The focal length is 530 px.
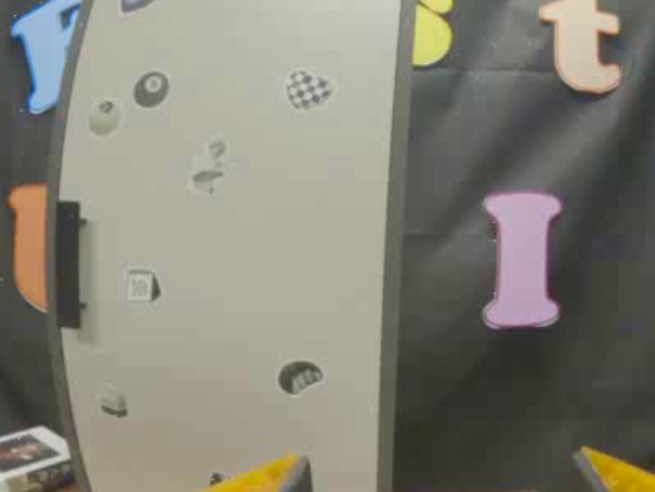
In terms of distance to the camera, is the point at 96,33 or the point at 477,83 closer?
the point at 96,33

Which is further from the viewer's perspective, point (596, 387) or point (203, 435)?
point (596, 387)

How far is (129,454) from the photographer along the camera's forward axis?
0.56 metres

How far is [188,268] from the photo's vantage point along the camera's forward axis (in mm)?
536

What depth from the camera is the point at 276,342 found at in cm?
53.5

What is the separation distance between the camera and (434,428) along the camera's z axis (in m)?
1.06

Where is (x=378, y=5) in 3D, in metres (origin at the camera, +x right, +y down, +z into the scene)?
(0.043, -0.284, 0.495)

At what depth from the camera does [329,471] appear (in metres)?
0.54

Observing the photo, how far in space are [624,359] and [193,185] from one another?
94.7 cm

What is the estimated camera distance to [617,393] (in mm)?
980

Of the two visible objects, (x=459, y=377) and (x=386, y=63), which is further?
(x=459, y=377)

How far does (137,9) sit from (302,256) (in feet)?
1.23

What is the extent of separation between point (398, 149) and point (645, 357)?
2.768 feet

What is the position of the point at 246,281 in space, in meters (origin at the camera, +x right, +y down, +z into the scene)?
(-0.082, 0.040, 0.532)

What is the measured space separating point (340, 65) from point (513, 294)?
0.71 meters

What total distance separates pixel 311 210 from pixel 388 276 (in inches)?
4.18

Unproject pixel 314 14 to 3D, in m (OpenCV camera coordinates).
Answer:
(-0.023, -0.273, 0.503)

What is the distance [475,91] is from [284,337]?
76.9cm

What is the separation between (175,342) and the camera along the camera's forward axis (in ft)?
1.78

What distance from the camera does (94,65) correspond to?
52.7 centimetres

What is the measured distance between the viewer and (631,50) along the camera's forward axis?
3.143ft
